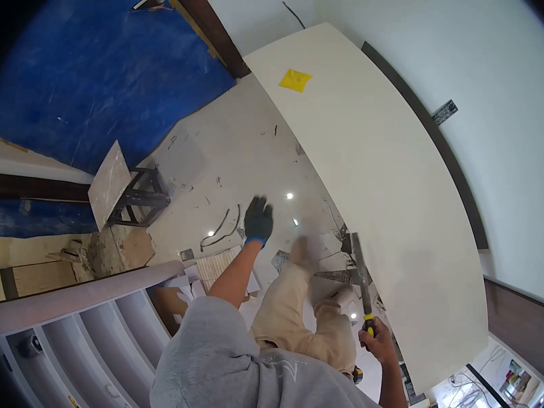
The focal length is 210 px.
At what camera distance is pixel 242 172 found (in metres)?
1.27

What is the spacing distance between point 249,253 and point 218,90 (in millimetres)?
1251

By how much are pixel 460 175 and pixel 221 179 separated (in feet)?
4.36

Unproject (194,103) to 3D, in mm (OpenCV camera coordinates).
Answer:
(-552, -709, 1282)

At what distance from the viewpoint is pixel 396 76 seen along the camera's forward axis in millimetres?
680

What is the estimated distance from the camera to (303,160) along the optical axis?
1.21m

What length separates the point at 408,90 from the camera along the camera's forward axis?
2.208 feet

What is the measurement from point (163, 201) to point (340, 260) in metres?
1.24

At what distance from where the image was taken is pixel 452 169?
60.7 cm

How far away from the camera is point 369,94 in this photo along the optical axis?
2.171ft

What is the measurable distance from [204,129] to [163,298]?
116.3 centimetres

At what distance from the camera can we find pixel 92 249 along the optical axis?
162.8 cm

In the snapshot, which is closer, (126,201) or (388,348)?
(388,348)

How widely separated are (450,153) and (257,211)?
2.759 feet

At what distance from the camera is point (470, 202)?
0.58 meters

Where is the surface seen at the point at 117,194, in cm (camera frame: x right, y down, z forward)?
(-89.9, -6.8, 97.2)

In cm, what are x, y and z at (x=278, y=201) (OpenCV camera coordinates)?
(4.0, -1.2, 124.0)

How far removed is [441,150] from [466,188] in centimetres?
21.9

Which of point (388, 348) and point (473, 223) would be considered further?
point (473, 223)

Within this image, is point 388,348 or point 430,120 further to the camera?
point 430,120

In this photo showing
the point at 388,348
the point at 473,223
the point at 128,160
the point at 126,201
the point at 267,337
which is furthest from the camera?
the point at 128,160

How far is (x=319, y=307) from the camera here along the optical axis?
39.32 inches

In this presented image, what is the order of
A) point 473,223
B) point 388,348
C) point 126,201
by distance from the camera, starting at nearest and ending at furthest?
point 388,348 → point 473,223 → point 126,201
